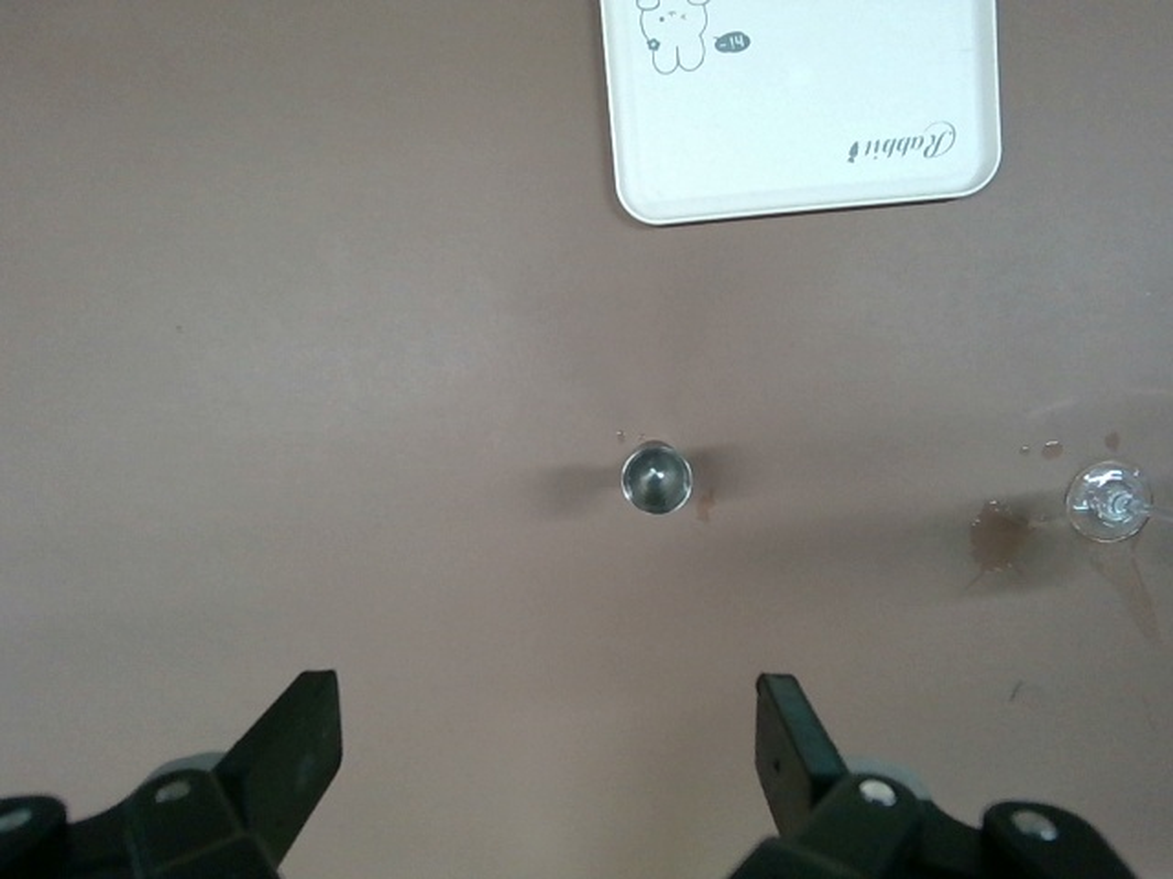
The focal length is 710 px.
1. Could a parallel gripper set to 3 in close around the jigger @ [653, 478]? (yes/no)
Yes.
